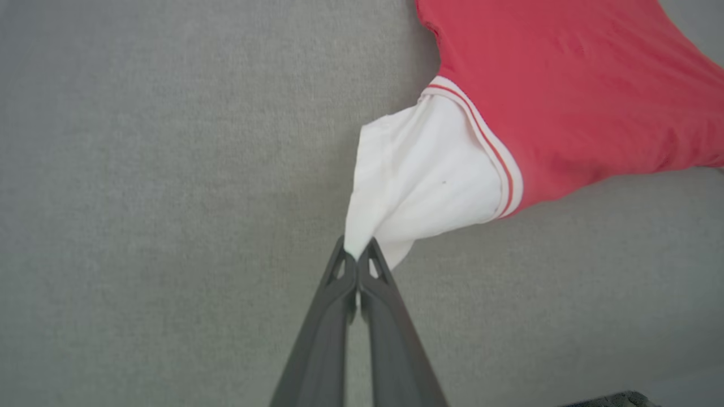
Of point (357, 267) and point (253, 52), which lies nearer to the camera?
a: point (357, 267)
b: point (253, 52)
a
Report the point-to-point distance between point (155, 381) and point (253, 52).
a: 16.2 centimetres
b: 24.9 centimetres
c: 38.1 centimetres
b
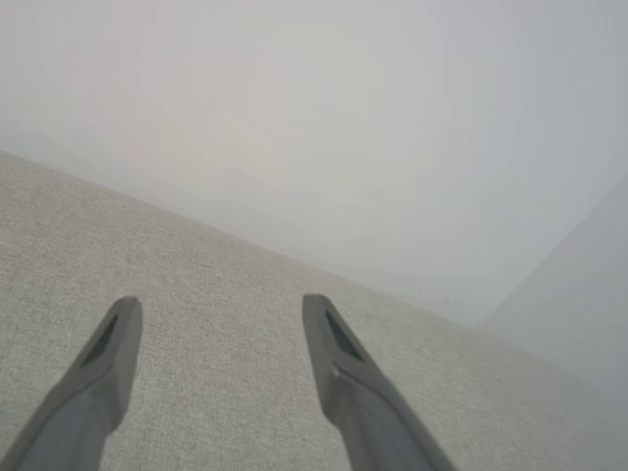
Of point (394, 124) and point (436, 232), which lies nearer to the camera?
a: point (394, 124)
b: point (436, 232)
a
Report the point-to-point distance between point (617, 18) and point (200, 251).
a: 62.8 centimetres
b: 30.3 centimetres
a
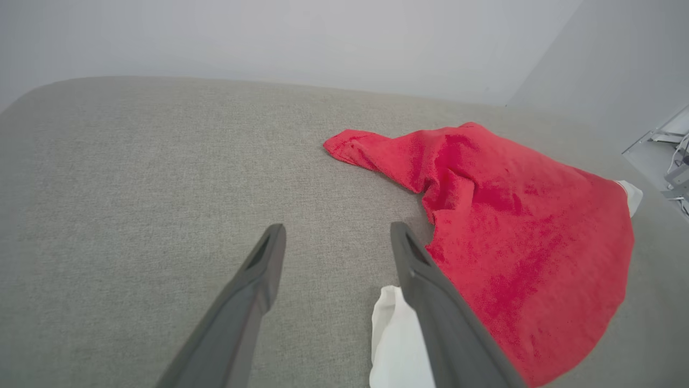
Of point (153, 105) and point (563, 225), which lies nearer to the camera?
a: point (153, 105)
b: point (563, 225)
b
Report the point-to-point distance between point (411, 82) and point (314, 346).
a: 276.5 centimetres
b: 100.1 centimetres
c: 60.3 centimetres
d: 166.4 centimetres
c
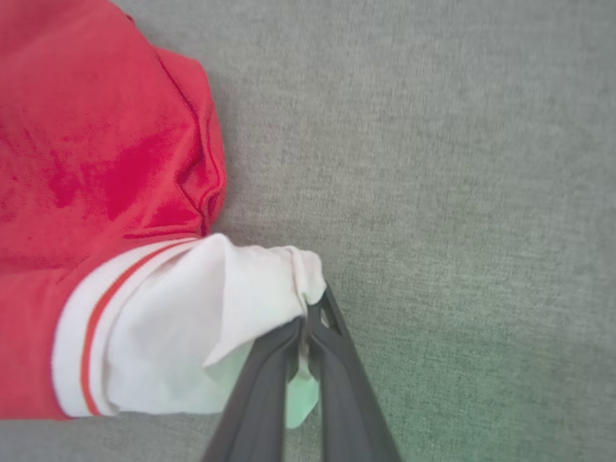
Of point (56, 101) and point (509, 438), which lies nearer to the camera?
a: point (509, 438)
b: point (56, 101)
a
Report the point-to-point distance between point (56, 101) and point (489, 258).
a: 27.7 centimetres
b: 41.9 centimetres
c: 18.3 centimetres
c
